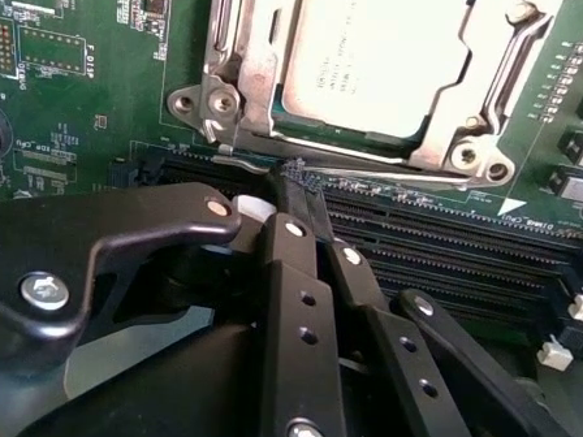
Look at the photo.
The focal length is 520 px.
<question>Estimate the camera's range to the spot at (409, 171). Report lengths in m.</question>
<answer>0.155 metres</answer>
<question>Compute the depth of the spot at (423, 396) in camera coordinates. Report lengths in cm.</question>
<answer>8.3 centimetres</answer>
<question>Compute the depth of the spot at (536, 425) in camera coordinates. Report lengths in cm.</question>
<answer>9.5 centimetres</answer>
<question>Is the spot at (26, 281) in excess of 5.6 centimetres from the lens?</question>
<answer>yes</answer>
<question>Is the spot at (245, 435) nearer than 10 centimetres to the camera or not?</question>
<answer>yes</answer>
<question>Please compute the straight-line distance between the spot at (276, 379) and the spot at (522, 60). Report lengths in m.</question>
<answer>0.108 metres</answer>
